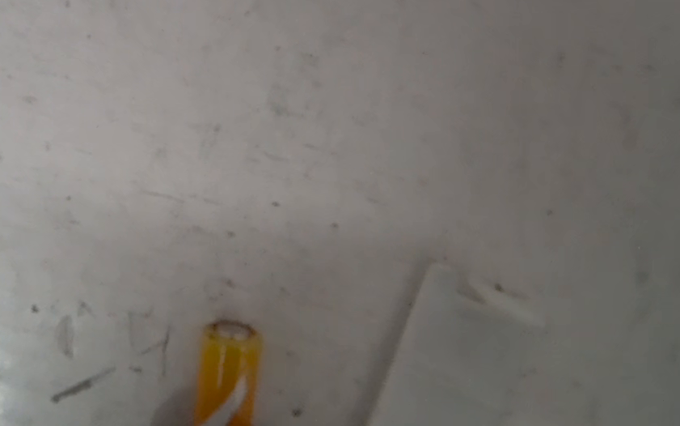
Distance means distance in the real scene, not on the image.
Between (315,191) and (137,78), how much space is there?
1.45 inches

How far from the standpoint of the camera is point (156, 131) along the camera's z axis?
0.291ft

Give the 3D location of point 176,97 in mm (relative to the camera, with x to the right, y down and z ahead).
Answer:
(-28, -19, 89)

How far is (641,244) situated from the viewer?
124mm

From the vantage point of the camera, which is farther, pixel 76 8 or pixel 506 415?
pixel 506 415

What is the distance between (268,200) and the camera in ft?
0.320

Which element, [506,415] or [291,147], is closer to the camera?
[291,147]

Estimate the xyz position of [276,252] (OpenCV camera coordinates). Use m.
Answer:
(-0.012, 0.006, 0.099)

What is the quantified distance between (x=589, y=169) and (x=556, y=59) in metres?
0.021

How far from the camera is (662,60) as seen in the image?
12.1cm

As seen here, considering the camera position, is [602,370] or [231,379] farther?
[602,370]

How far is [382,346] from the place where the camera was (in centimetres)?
10.9

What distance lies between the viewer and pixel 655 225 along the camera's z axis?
0.410 ft

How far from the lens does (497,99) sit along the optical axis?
11.0 cm

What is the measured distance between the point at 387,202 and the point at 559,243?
0.035 metres

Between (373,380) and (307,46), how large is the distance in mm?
59

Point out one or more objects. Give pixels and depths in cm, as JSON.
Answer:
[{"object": "battery", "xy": [221, 383], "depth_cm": 9.3}]

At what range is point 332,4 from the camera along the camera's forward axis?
0.317 feet
